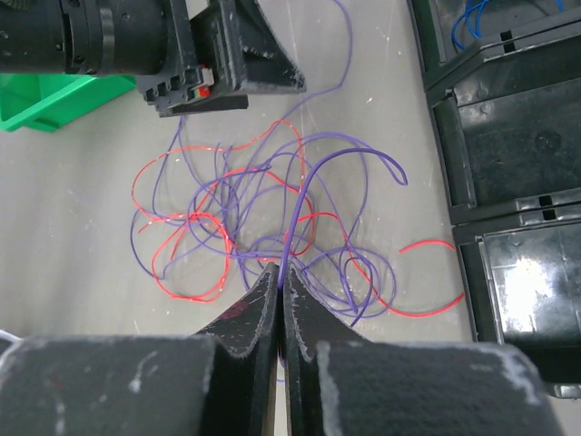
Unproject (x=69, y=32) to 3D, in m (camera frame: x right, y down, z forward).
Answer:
(-0.117, -0.100, 0.186)

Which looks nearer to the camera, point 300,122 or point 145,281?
point 300,122

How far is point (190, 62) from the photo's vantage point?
217mm

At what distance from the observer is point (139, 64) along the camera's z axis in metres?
0.220

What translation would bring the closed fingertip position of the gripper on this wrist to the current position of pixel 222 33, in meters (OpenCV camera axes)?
(-0.036, -0.131, 0.060)

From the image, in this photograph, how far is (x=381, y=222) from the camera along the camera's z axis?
34.7cm

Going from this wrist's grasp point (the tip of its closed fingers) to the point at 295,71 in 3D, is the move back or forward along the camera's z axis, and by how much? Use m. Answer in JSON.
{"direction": "forward", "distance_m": 0.118}

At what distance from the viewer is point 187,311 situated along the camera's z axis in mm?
415

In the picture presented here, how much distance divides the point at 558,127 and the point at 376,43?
0.612 feet

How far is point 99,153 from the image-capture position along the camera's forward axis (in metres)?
0.485

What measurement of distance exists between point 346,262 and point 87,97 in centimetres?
39.0

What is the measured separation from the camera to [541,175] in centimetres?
30.1

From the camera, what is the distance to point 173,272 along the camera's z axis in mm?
426

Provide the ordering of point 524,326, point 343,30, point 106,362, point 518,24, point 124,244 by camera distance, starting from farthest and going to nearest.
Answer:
point 124,244 → point 343,30 → point 518,24 → point 524,326 → point 106,362

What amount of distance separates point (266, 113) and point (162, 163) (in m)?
0.150

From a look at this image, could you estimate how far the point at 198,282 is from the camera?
413 mm

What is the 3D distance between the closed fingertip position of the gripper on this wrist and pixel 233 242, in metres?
0.259

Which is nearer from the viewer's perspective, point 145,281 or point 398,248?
point 398,248

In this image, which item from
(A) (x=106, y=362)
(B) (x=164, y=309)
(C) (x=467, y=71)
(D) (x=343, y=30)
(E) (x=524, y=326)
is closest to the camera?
(A) (x=106, y=362)

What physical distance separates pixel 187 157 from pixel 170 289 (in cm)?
16.1

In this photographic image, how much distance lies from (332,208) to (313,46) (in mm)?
181

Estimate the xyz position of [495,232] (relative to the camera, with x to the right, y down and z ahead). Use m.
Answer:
(0.151, 0.009, 0.260)

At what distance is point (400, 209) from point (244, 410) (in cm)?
31.4

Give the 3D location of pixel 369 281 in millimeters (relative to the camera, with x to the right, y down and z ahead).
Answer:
(76, 58, 346)

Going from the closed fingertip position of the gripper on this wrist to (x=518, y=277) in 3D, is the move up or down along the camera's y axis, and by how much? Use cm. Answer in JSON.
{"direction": "down", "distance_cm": 2.8}

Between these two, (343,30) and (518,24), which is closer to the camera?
(518,24)

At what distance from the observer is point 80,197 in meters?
0.490
